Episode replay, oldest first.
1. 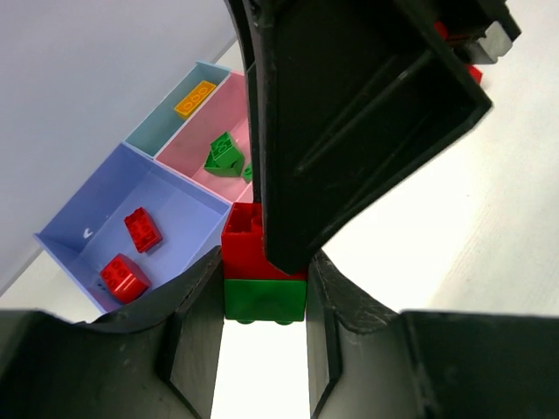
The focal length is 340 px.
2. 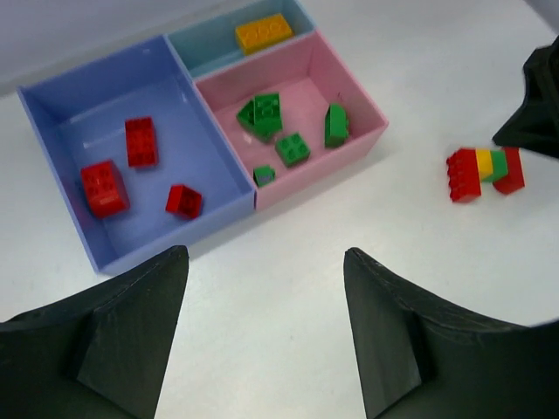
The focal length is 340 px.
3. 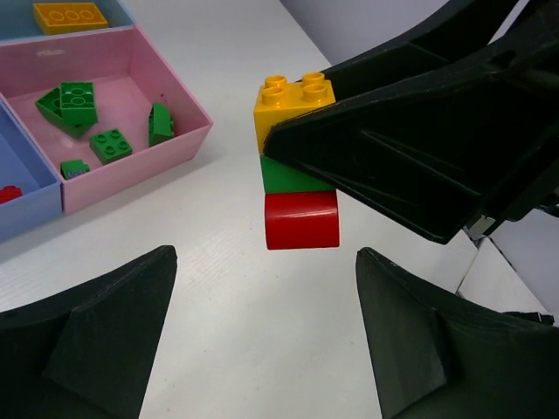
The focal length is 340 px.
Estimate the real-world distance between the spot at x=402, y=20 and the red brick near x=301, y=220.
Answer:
628 mm
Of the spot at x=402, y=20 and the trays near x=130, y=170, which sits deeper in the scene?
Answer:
the spot at x=402, y=20
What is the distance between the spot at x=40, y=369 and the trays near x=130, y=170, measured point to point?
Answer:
308 mm
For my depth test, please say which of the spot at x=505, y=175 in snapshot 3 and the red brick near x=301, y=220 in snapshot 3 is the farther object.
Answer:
the red brick near x=301, y=220 in snapshot 3
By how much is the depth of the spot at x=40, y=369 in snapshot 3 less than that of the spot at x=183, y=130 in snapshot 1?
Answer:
384 mm
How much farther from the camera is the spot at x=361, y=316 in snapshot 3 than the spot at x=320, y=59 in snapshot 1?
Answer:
375 mm
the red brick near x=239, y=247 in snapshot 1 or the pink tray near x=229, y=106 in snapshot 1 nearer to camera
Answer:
the red brick
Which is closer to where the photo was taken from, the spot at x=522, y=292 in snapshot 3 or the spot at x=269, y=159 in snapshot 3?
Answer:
the spot at x=269, y=159 in snapshot 3
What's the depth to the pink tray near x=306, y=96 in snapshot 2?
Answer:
458 mm
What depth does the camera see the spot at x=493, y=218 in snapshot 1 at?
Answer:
345 mm
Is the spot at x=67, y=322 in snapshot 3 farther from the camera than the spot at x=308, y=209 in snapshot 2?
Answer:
no
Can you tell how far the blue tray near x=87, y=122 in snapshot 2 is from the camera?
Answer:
425 mm
